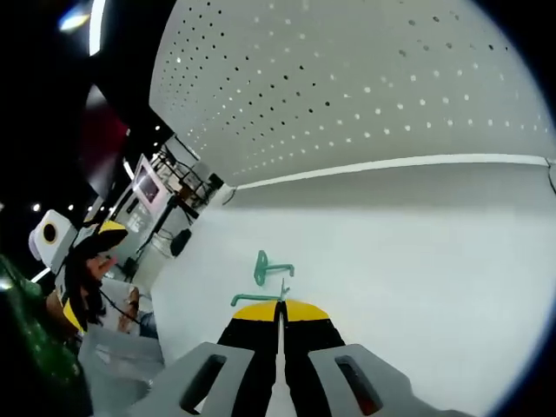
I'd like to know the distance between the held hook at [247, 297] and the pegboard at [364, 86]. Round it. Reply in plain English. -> In the real scene, the held hook at [247, 297] and the pegboard at [364, 86] are separated by 11 inches, point to point.
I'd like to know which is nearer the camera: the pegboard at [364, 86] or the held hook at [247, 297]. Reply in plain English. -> Checking the pegboard at [364, 86] against the held hook at [247, 297], the one with less depth is the pegboard.
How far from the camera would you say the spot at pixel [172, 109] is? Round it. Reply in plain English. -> From the viewpoint of this photo, the spot at pixel [172, 109] is 12 inches away.
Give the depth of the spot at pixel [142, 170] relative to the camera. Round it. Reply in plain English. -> Along the camera's viewing axis, the spot at pixel [142, 170] is 26 inches out.
